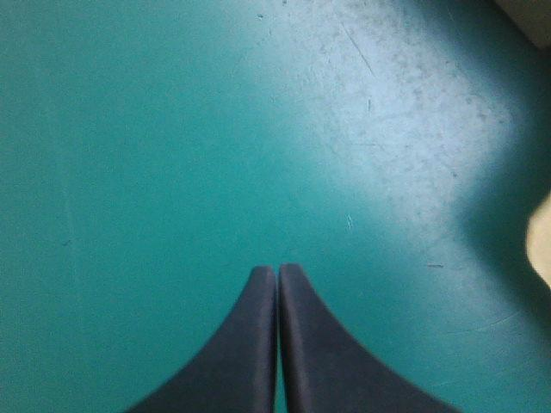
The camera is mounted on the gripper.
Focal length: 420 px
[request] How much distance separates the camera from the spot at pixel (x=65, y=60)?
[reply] about 11.7in
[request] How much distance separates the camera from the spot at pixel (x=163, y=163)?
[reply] about 10.9in
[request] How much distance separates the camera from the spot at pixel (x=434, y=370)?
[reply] about 9.2in
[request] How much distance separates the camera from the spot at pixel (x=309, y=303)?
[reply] about 3.7in
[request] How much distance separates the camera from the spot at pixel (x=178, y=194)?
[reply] about 10.7in
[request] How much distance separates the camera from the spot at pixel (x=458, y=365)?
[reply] about 9.1in
